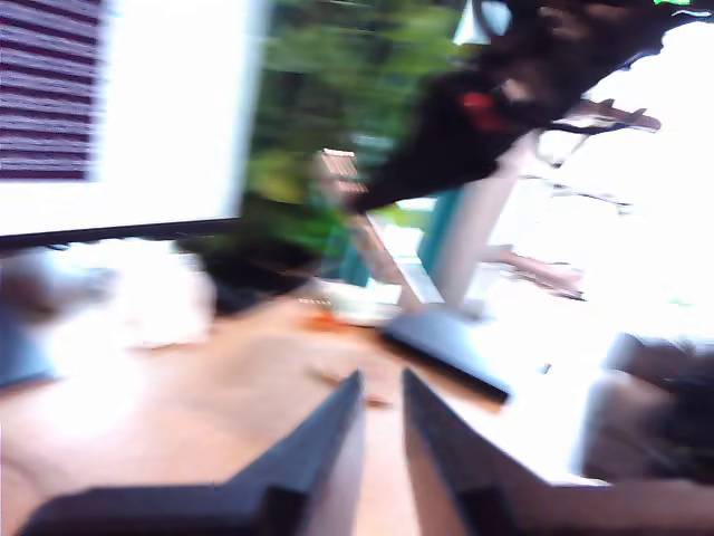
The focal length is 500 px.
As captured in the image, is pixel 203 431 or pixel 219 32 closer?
pixel 203 431

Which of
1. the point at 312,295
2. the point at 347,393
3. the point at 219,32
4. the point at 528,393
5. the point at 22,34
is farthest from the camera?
the point at 312,295

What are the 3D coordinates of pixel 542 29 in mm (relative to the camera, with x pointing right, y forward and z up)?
(91, 267, 131)

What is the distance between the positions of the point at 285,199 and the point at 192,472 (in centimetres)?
35.4

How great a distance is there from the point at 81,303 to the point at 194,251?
16.5 cm

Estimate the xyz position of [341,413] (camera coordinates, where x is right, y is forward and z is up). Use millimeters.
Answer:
(-6, 105, -28)

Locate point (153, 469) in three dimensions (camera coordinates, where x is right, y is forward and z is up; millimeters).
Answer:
(-166, 389, -147)

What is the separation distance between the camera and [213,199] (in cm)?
55.4

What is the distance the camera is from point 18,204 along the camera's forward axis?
391 millimetres

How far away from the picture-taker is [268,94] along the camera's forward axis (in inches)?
25.97

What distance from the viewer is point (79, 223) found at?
17.24 inches

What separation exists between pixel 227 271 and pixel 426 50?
0.435 m

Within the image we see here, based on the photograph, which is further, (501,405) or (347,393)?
(501,405)

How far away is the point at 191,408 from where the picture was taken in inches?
18.32

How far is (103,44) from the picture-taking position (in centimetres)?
40.4

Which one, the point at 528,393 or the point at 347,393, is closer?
the point at 347,393

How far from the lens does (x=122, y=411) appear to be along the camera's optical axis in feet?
1.429

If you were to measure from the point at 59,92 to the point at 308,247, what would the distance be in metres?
0.437

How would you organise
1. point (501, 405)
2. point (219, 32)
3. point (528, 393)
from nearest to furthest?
point (219, 32) < point (501, 405) < point (528, 393)

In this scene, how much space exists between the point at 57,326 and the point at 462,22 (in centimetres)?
65.8

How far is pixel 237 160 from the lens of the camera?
1.853ft

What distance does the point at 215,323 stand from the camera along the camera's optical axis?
2.023 ft

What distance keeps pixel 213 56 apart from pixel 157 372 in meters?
0.314
